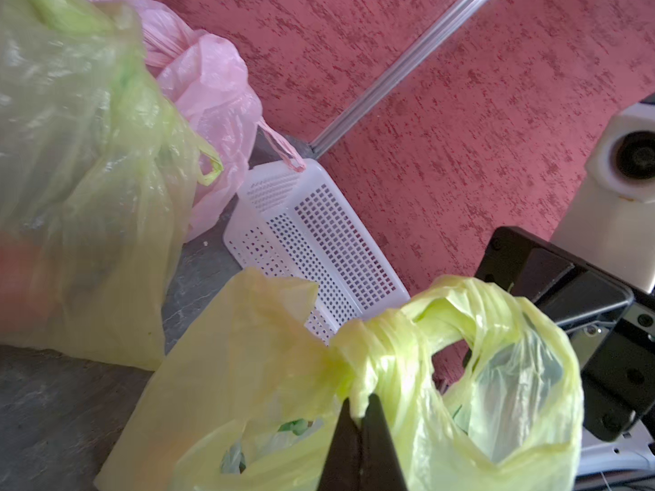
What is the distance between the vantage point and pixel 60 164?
202 millimetres

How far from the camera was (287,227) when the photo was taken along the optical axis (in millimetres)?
594

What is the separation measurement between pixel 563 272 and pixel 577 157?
0.664 metres

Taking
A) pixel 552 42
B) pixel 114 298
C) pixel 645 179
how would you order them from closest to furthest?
1. pixel 645 179
2. pixel 114 298
3. pixel 552 42

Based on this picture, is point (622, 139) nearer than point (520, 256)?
Yes

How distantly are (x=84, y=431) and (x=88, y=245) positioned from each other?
14.7 centimetres

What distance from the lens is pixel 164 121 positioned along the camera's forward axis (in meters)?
0.246

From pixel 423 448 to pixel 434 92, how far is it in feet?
2.738

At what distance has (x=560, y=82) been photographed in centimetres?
61.3

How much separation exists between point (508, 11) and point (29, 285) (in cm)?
92.7

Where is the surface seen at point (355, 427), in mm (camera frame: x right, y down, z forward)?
(8, 44, 80)

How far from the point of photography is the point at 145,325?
0.262m

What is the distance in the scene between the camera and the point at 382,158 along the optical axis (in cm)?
84.9

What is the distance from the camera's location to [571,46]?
597mm

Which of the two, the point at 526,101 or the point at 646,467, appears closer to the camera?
the point at 646,467

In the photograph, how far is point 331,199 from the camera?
60.4cm

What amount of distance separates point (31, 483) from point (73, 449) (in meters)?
0.025

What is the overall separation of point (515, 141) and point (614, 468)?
0.595 meters

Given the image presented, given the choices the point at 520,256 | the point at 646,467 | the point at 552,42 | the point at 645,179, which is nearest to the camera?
the point at 645,179

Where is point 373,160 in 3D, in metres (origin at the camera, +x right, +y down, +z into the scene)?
(0.136, -0.230, 0.864)

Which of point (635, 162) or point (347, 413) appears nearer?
point (347, 413)

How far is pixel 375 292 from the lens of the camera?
0.624 metres

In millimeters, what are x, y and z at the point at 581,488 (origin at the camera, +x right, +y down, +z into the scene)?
(320, 287, 351)
